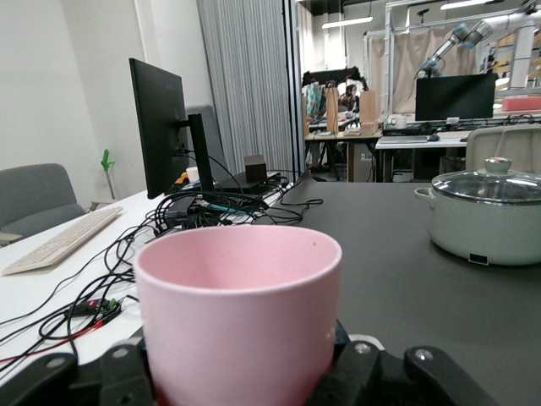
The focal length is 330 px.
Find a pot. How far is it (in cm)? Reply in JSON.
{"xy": [485, 220], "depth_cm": 60.0}
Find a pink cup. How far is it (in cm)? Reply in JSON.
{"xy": [239, 300], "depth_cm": 7.7}
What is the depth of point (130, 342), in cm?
12.1
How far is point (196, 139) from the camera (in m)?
1.01
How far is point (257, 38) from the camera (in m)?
2.37
